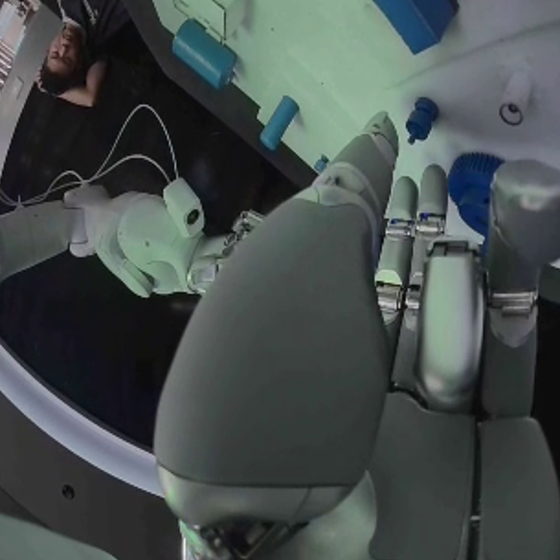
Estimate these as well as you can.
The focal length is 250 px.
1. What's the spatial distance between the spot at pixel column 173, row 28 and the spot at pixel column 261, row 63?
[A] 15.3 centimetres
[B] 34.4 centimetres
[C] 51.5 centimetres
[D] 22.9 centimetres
A
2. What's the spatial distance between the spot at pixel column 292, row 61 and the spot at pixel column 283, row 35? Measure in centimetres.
2.1 centimetres
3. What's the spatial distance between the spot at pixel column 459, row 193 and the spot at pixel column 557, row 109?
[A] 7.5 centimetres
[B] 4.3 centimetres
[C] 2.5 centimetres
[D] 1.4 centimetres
A
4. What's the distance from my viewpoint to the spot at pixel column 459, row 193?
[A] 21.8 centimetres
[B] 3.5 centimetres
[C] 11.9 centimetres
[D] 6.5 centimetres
C
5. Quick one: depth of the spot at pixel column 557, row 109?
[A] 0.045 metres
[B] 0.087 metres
A
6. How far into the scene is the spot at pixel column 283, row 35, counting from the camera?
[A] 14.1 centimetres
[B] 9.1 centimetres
A
